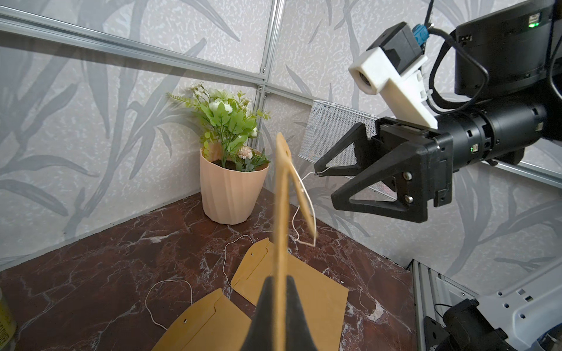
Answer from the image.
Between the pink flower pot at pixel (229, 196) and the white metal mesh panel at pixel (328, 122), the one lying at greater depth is the white metal mesh panel.
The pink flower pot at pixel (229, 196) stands 0.171 metres high.
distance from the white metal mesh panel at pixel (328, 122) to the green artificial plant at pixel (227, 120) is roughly 0.341 metres
